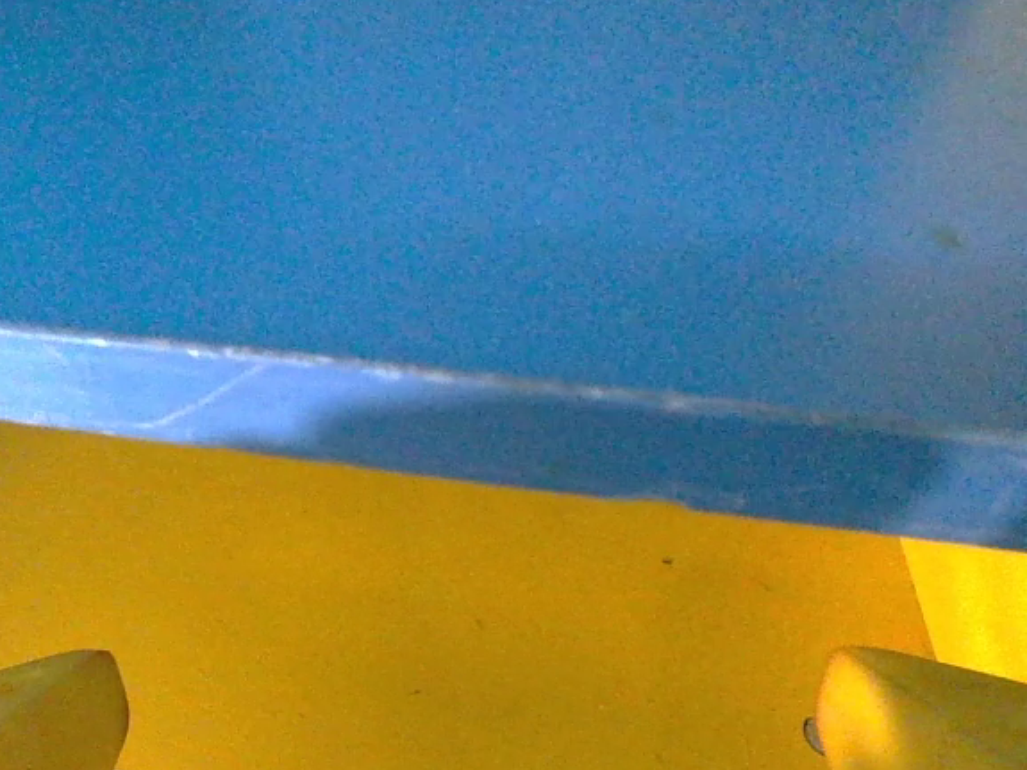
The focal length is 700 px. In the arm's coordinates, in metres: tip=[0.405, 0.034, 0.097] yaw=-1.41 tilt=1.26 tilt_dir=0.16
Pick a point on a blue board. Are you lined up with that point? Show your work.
Blue board: pixel (420, 170)
Going straight down, the gripper lands at: (468, 686)
Error right in the picture: about -0.006 m
Error up in the picture: about 0.026 m
Picture right, in the arm's axes = (cos(yaw), sin(yaw)) = (cos(-1.41), sin(-1.41)) = (0.160, -0.987)
Picture up, in the arm's axes = (-sin(yaw), cos(yaw)) = (0.987, 0.160)
Move = error right * picture right + error up * picture up = -0.006 * (0.160, -0.987) + 0.026 * (0.987, 0.160) = (0.025, 0.010) m
Target = tip + move = (0.405, 0.034) + (0.025, 0.010) = (0.430, 0.044) m
Distance to move = sqrt(0.025^2 + 0.010^2) = 0.027 m
Lined up (within 0.02 m)? 0.027 >= 0.02, so no
